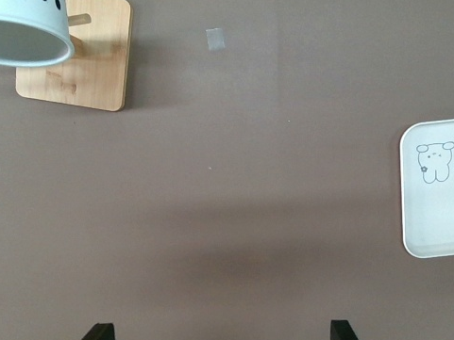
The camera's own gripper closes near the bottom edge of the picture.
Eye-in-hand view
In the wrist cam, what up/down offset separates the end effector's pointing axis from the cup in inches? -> Up by 7.0 inches
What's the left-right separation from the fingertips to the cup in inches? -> Left by 6.4 inches
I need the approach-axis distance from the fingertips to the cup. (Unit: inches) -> 4.4 inches
